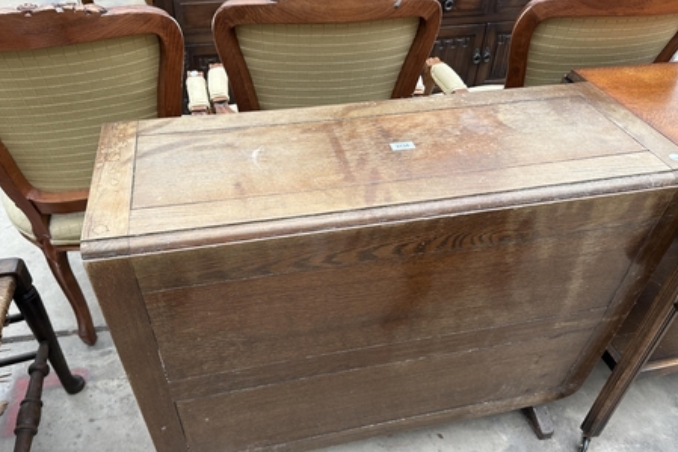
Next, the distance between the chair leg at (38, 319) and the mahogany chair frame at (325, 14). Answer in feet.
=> 3.0 ft.
